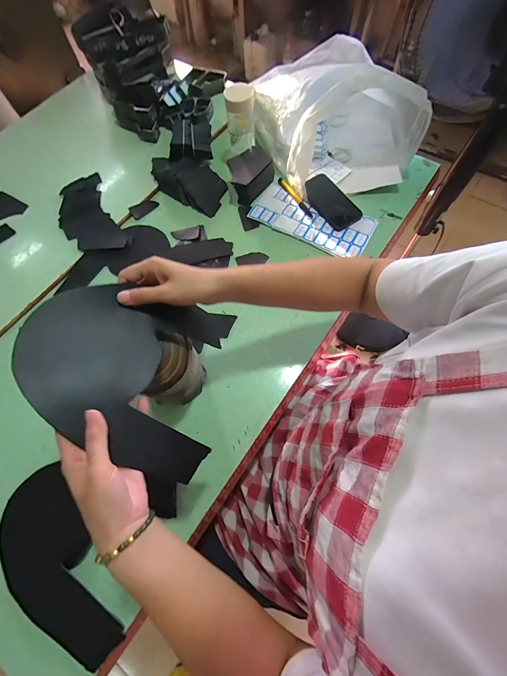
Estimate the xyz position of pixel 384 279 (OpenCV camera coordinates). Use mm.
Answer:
(158, -70, 355)

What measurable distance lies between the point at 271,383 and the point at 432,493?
13.60 inches

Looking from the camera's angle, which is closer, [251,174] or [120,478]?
[120,478]

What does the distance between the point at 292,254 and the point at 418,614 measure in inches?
22.51

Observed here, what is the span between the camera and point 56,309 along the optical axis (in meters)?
0.324

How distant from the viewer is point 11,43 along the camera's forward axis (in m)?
1.459

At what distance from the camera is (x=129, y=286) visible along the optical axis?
14.20 inches

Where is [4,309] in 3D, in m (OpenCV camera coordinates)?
(-0.509, -0.059, 0.603)

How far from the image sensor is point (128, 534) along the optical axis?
10.94 inches

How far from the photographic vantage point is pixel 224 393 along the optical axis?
0.525 meters

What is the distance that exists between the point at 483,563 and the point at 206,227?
0.662m

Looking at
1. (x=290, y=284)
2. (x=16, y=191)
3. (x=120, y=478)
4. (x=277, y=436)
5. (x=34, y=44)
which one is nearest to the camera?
(x=120, y=478)

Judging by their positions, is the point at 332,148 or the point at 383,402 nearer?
the point at 383,402

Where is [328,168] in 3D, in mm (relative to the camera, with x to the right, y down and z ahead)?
(178, -404, 705)

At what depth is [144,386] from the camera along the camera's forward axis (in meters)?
0.347

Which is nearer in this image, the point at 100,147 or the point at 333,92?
the point at 333,92

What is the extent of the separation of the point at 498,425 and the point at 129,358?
1.127 feet

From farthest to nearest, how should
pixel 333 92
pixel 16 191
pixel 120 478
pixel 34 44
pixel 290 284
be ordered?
pixel 34 44
pixel 16 191
pixel 333 92
pixel 290 284
pixel 120 478

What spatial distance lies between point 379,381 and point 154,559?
0.271 meters

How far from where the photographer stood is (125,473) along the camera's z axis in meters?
0.308

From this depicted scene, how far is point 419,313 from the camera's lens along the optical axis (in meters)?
0.309

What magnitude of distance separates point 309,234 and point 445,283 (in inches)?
16.27

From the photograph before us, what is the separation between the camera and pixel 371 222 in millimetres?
647
